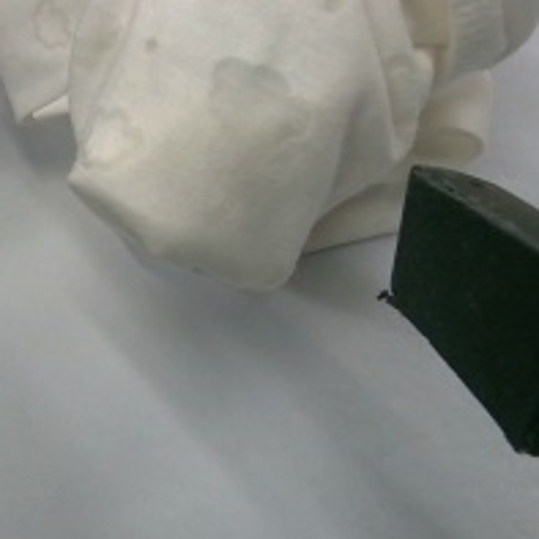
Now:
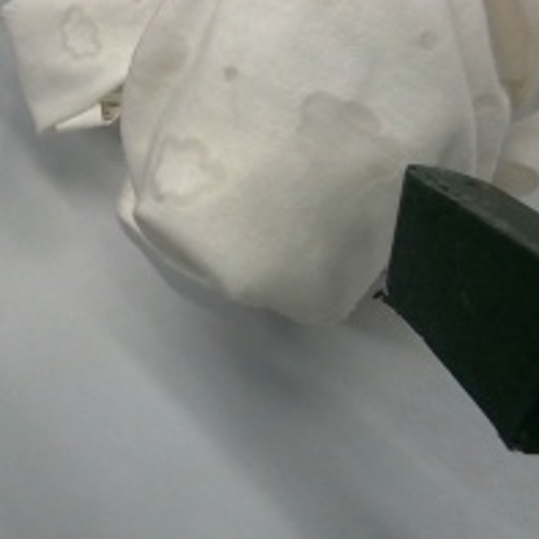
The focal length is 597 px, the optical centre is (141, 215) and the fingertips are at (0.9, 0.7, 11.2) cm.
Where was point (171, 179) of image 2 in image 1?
[97, 146]
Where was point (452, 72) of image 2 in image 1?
[357, 33]
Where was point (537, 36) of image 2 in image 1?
out of view
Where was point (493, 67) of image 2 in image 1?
[404, 28]
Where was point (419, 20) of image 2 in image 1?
out of view
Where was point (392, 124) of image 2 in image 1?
[300, 86]
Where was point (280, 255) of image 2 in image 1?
[199, 215]
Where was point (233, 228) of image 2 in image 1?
[152, 190]
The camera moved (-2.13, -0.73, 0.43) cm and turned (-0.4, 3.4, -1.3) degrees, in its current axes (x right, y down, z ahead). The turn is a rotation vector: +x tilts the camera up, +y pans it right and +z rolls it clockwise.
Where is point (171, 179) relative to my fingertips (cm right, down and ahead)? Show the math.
Match in image 1: (97, 146)
Lens distortion: small
With the camera's turn undone = (97, 146) rotated by (0.4, -3.4, 1.3) degrees = (63, 140)
Shift in x = 63 - 171 = -108 px
Pixels from centre = 63 - 141 = -78 px
Depth = (focal length * move right - pixels from centre * move ahead) / shift = (597 * (-2.13) - (-78) * 0.43) / (-108) = (-1271.61 - (-33.54)) / (-108) = -1238.07 / (-108) = 11.5 cm
Right of the camera = (x - centre x) * depth / focal length = (171 - 141) * 11.5 / 597 = 0.6 cm
Down from the camera = (y - centre y) * depth / focal length = (179 - 215) * 11.5 / 597 = -0.7 cm
Offset = (right, down, depth) - fingertips = (0.6, -0.7, 11.5) - (0.9, 0.7, 11.2) = (-0.3, -1.4, 0.3) cm
Between the fingers? maybe
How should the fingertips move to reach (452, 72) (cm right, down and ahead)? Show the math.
Match in image 1: (357, 33)
Lens distortion: small
With the camera's turn undone = (357, 33) rotated by (0.4, -3.4, 1.3) degrees = (322, 37)
Shift in x = 322 - 452 = -130 px
Pixels from centre = 322 - 141 = 181 px
Depth = (focal length * move right - pixels from centre * move ahead) / shift = (597 * (-2.13) - 181 * 0.43) / (-130) = (-1271.61 - 77.83) / (-130) = -1349.44 / (-130) = 10.4 cm
Right of the camera = (x - centre x) * depth / focal length = (452 - 141) * 10.4 / 597 = 5.4 cm
Down from the camera = (y - centre y) * depth / focal length = (72 - 215) * 10.4 / 597 = -2.5 cm
Offset = (right, down, depth) - fingertips = (5.4, -2.5, 10.4) - (0.9, 0.7, 11.2) = (4.5, -3.2, -0.8) cm
Between the fingers? no
